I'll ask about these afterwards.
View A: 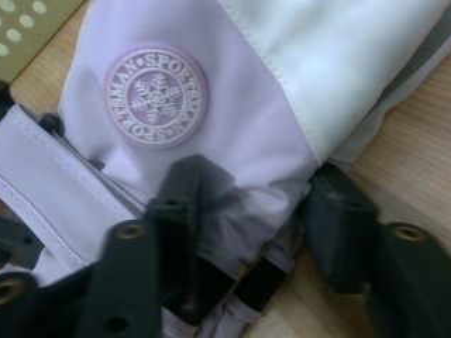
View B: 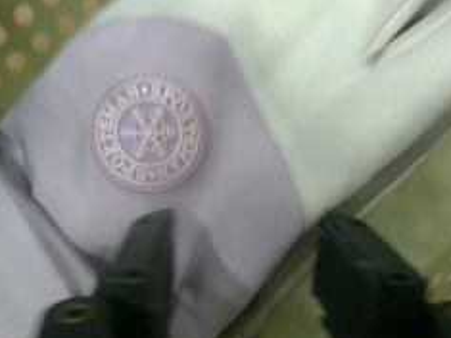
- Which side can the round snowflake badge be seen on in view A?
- Left.
